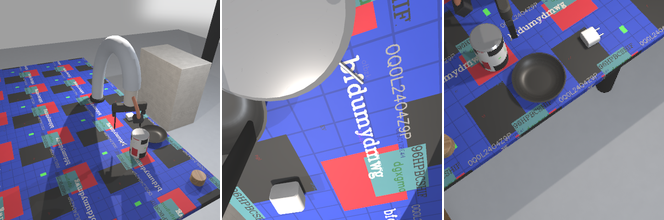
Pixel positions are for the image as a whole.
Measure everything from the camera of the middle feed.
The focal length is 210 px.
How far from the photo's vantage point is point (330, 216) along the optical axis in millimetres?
342

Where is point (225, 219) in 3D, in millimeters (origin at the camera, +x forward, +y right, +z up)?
(1317, -695, -715)

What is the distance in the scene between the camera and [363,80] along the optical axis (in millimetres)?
208

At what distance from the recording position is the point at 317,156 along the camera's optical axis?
263 millimetres

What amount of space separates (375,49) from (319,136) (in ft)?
0.382

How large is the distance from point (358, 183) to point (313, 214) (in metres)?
0.103

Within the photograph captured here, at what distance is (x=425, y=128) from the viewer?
245 mm

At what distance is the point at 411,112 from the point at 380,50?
8.2 centimetres

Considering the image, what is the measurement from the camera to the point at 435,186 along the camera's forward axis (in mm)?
305

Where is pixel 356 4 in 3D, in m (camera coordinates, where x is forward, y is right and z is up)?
(0.170, 0.020, 0.086)

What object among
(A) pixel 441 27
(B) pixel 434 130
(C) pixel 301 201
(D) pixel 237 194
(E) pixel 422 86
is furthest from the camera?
(D) pixel 237 194

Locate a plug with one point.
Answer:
(287,197)

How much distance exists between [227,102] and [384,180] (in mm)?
228

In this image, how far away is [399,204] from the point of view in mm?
328

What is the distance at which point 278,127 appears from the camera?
0.236m

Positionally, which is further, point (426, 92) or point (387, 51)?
point (426, 92)

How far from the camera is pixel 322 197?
12.29 inches

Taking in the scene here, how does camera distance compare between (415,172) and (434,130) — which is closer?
(434,130)
